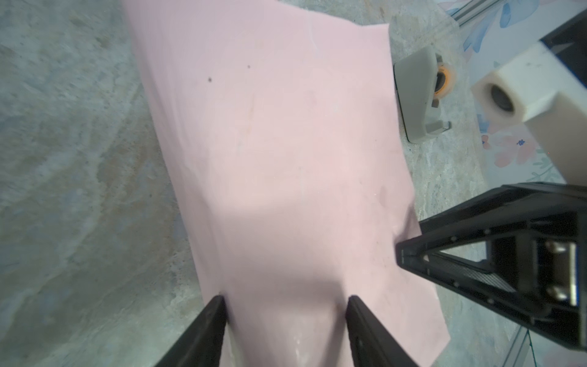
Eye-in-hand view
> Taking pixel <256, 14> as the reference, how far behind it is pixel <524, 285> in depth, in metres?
~0.03 m
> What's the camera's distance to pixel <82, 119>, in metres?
~0.12 m
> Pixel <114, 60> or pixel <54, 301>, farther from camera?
pixel <114, 60>
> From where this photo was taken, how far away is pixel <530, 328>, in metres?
~0.10 m
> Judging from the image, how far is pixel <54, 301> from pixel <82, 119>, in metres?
~0.09 m
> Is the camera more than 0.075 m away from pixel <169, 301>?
yep
